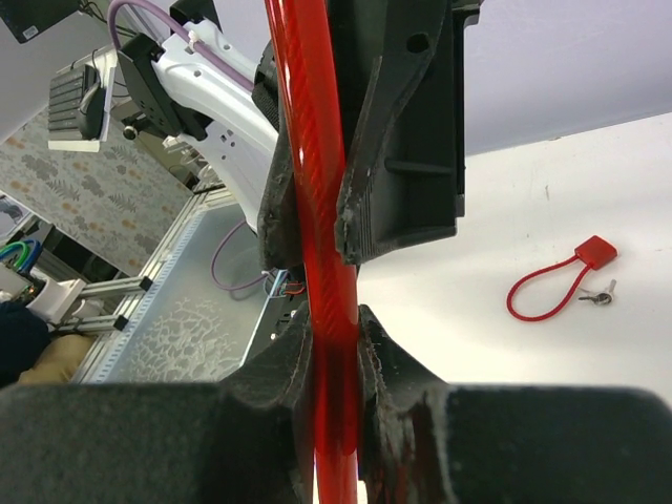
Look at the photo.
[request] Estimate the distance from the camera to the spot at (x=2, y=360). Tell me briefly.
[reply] Roughly 34.4 in from the viewpoint.
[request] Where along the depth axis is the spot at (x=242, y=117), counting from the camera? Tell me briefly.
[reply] Roughly 12.5 in.
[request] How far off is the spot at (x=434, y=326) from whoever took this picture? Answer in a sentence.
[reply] The spot at (x=434, y=326) sits about 21.2 in away.
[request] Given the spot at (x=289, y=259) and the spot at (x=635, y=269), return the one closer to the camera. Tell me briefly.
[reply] The spot at (x=289, y=259), I think.
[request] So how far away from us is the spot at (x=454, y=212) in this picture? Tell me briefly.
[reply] 5.8 in.
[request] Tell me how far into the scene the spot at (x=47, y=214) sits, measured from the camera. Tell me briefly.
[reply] Maybe 78.1 in.
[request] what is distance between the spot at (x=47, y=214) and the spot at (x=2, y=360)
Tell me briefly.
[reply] Best guess: 54.4 in.
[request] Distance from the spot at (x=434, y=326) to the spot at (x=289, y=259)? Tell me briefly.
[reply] Best guess: 18.6 in.
